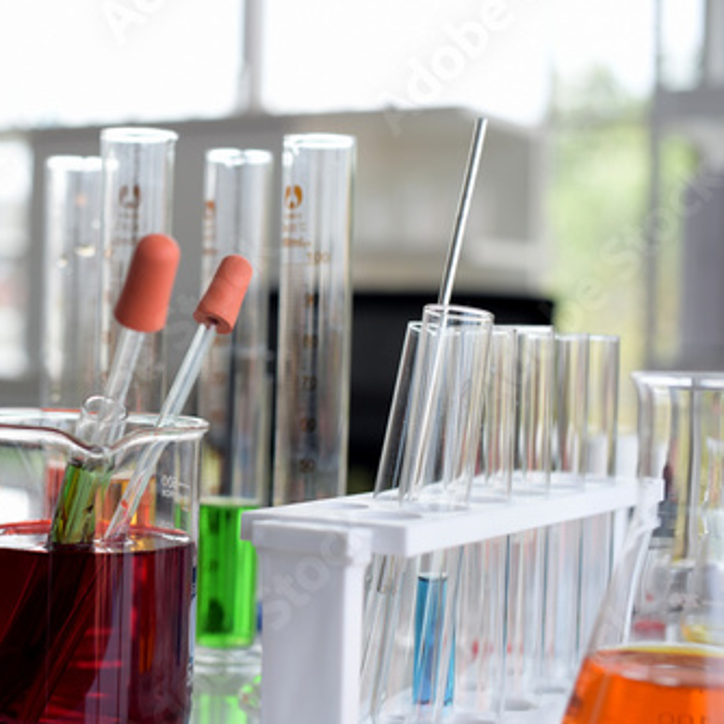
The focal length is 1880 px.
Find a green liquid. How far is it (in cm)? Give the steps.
Location: (226, 577)
Opposite edges: (222, 501), (228, 647)
Span in pixels = sqrt((228 - 222)^2 + (647 - 501)^2) = 146 px
Real span: about 5.7 cm
Depth = focal length * real span / span in pixels = 1880 * 5.7 / 146 = 73.4 cm
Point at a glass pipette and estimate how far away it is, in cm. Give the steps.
Location: (109, 404)
Opposite edges: (63, 543), (163, 235)
Span in pixels = sqrt((163 - 63)^2 + (543 - 235)^2) = 324 px
Real span: about 10.1 cm
Depth = focal length * real span / span in pixels = 1880 * 10.1 / 324 = 58.6 cm
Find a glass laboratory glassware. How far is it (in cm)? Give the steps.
Location: (233, 404)
Opposite edges: (224, 655), (241, 152)
Span in pixels = sqrt((241 - 224)^2 + (655 - 152)^2) = 503 px
Real span: about 20.6 cm
Depth = focal length * real span / span in pixels = 1880 * 20.6 / 503 = 77.0 cm
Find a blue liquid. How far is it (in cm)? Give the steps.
Location: (430, 640)
Opposite edges: (430, 703), (432, 577)
Span in pixels = sqrt((432 - 430)^2 + (703 - 577)^2) = 126 px
Real span: about 4.2 cm
Depth = focal length * real span / span in pixels = 1880 * 4.2 / 126 = 62.7 cm
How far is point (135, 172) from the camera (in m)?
0.746
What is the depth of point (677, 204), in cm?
237.0
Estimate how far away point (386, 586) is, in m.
0.629
